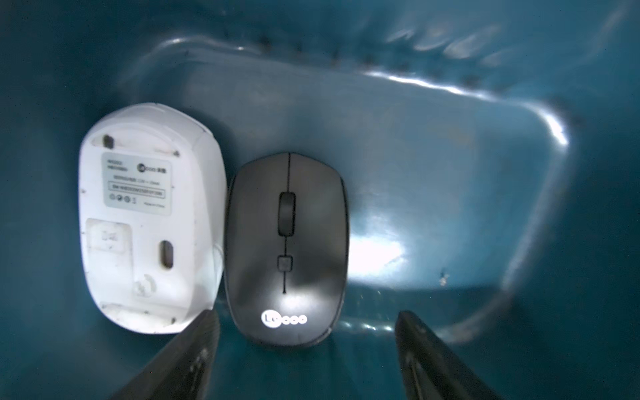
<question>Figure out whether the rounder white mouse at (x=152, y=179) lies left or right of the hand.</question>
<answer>Left</answer>
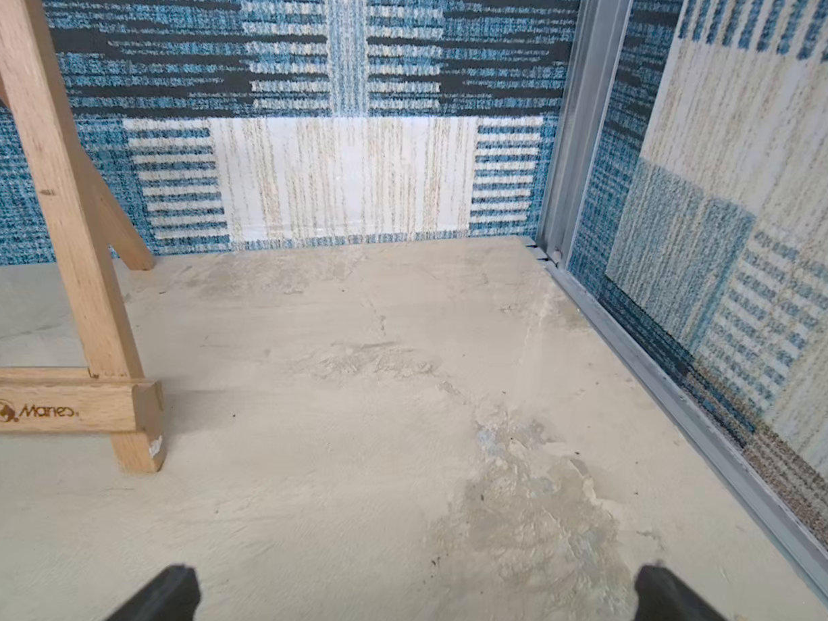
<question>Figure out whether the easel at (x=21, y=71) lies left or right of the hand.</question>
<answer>Left</answer>
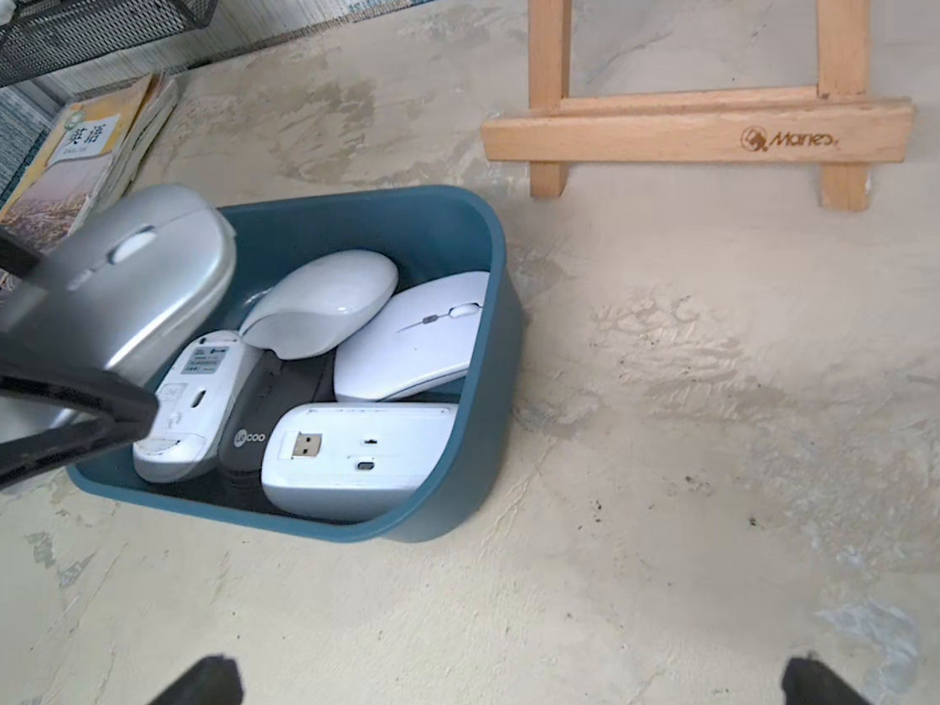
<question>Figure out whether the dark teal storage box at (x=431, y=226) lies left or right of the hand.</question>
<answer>Left</answer>
